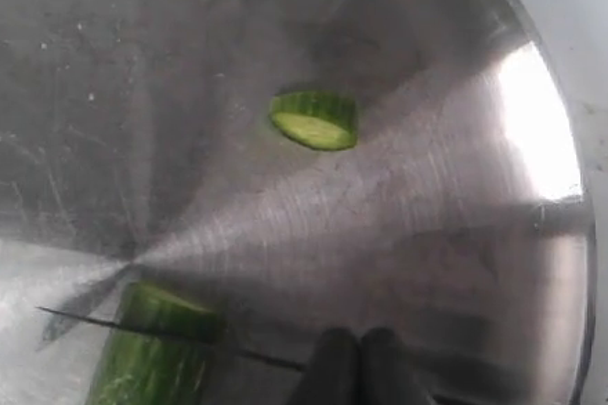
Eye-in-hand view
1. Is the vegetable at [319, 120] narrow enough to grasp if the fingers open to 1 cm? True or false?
False.
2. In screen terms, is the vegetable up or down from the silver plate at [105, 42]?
Down.
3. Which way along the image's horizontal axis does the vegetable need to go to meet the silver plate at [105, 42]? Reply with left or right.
Left.
